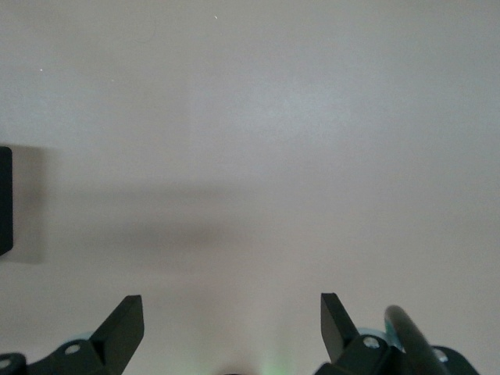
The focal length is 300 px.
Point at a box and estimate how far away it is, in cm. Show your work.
Position in the image: (3, 199)
Edges: (6, 147), (6, 251)
Apparent size = 251 − 147 = 104 px
Real size ≈ 21.6 cm
Distance = focal length × real size ÷ apparent size = 300 × 21.6 ÷ 104 = 62.3 cm
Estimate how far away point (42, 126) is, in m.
0.61
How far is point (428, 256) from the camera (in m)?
0.66
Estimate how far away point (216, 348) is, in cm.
68.6
